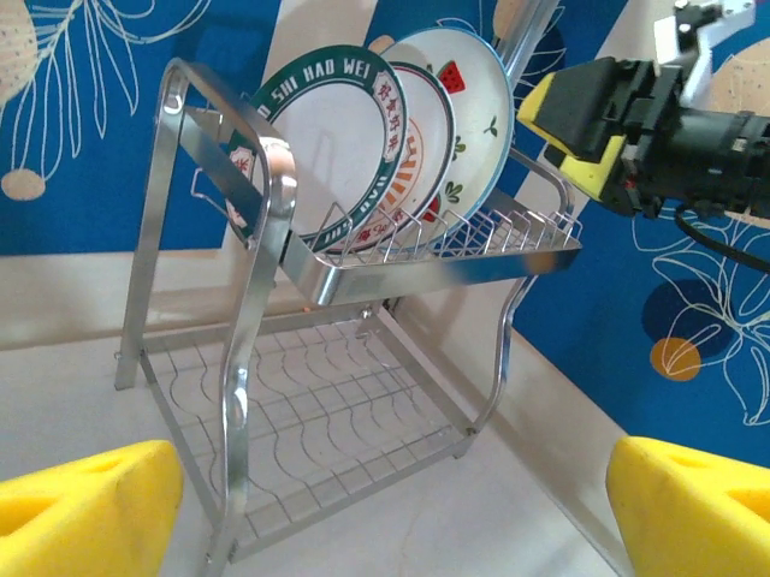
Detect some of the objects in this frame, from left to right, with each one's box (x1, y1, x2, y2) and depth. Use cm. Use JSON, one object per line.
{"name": "metal dish rack", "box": [116, 60, 580, 576], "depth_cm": 63.1}
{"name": "white plate", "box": [230, 46, 408, 251], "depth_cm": 37.6}
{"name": "white plate", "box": [350, 61, 455, 251], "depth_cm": 37.1}
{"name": "white plate", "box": [383, 28, 514, 240], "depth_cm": 40.0}

